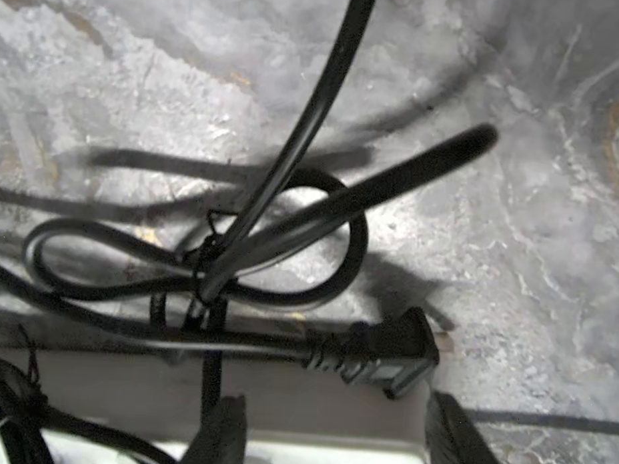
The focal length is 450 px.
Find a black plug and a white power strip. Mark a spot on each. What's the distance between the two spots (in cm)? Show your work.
Black plug: at (388, 355), depth ≈ 13.3 cm
White power strip: at (335, 441), depth ≈ 14.1 cm
Difference across the image ≈ 3.3 cm
Depth difference = 14.1 − 13.3 = 0.8 cm
Total distance = √(difference across the image² + depth difference²) = √(3.3² + 0.8²) = 3.4 cm
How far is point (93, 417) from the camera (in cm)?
15.4
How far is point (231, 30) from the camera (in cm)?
11.3
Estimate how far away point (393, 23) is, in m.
0.108
